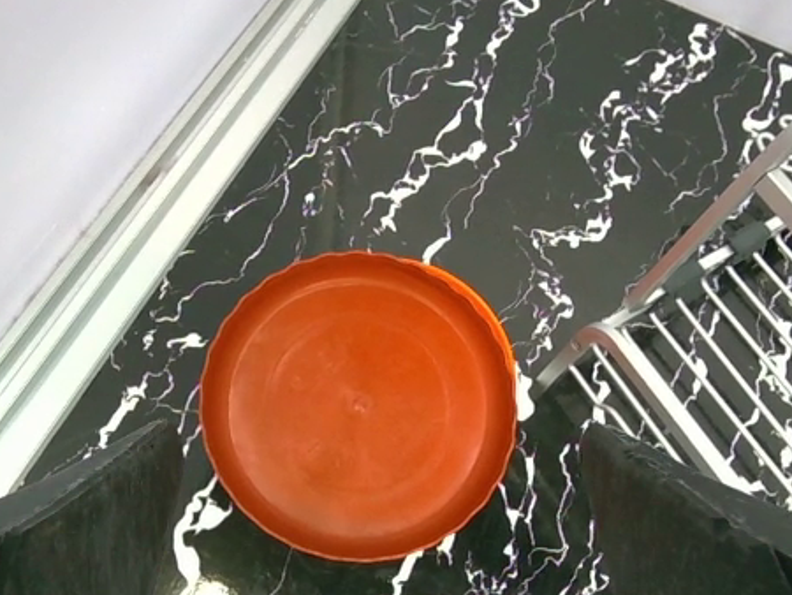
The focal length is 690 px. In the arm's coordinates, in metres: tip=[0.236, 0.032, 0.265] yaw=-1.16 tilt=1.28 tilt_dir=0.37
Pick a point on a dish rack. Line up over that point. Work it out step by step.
Dish rack: pixel (777, 354)
Spot straight below the gripper: (337, 576)
Gap right in the image: about 0.298 m
Gap up in the image: about 0.151 m
Image right, in the arm's axes = (cos(yaw), sin(yaw)) = (cos(-1.16), sin(-1.16)) = (0.399, -0.917)
Image up, in the arm's axes = (-sin(yaw), cos(yaw)) = (0.917, 0.399)
Move = gap right * image right + gap up * image up = 0.298 * (0.399, -0.917) + 0.151 * (0.917, 0.399) = (0.257, -0.213) m
Target = tip + move = (0.236, 0.032) + (0.257, -0.213) = (0.493, -0.181) m
Distance to move = sqrt(0.257^2 + (-0.213)^2) = 0.334 m
Lined up to begin with (within 0.02 m)? 0.334 >= 0.02, so no
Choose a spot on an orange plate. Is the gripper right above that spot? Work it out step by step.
Orange plate: pixel (359, 411)
Spot straight below the gripper: (337, 576)
Gap right in the image: about 0.009 m
Gap up in the image: about 0.090 m
Image right, in the arm's axes = (cos(yaw), sin(yaw)) = (cos(-1.16), sin(-1.16)) = (0.399, -0.917)
Image up, in the arm's axes = (-sin(yaw), cos(yaw)) = (0.917, 0.399)
Move = gap right * image right + gap up * image up = 0.009 * (0.399, -0.917) + 0.090 * (0.917, 0.399) = (0.086, 0.028) m
Target = tip + move = (0.236, 0.032) + (0.086, 0.028) = (0.322, 0.060) m
Distance to move = sqrt(0.086^2 + 0.028^2) = 0.090 m
Lined up (within 0.02 m)? 0.090 >= 0.02, so no
